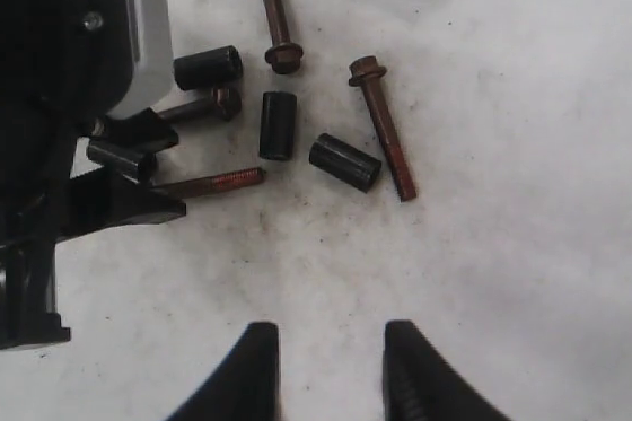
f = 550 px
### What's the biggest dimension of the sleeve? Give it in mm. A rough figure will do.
It's 36 mm long.

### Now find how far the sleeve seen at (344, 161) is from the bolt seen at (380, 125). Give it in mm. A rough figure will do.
It's about 26 mm.

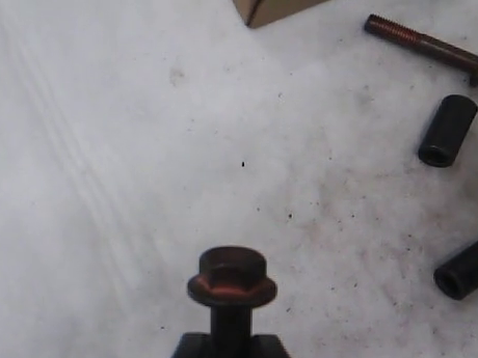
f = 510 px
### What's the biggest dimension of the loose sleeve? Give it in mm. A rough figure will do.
It's 37 mm long.

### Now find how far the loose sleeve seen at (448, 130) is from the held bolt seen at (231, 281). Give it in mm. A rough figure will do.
It's about 195 mm.

